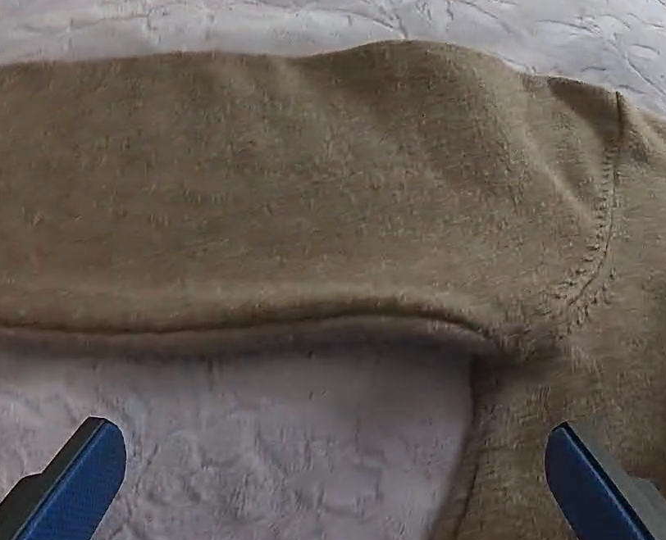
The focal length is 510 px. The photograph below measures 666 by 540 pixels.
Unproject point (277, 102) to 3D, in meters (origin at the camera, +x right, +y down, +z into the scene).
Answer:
(-0.020, -0.061, 0.176)

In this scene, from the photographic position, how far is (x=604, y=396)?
141 millimetres

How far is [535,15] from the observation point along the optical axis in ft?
0.838

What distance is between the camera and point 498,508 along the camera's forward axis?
12.1cm

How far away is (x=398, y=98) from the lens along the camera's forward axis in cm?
19.0

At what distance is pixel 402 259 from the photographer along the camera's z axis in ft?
0.502

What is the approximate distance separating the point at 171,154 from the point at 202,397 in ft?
0.261

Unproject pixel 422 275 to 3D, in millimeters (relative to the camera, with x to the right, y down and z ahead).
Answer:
(27, 2, 151)

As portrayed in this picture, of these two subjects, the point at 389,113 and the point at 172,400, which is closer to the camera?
the point at 172,400

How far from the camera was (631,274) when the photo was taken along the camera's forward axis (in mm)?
166

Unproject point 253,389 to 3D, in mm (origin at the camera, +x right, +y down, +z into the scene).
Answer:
(-20, 30, 124)

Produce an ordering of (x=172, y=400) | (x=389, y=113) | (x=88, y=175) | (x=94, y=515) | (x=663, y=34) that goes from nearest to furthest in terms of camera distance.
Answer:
(x=94, y=515) → (x=172, y=400) → (x=88, y=175) → (x=389, y=113) → (x=663, y=34)

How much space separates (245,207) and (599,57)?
227 millimetres

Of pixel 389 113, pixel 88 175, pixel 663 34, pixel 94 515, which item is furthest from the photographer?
pixel 663 34

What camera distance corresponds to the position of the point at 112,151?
0.495ft

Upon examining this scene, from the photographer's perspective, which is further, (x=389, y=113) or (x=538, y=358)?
(x=389, y=113)

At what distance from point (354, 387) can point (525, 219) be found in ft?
0.292

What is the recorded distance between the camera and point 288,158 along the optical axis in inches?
6.43

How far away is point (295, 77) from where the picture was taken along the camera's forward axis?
7.27 inches

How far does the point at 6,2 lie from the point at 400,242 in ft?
0.721

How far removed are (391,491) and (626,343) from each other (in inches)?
3.79

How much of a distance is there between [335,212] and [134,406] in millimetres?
82

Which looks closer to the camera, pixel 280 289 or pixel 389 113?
pixel 280 289
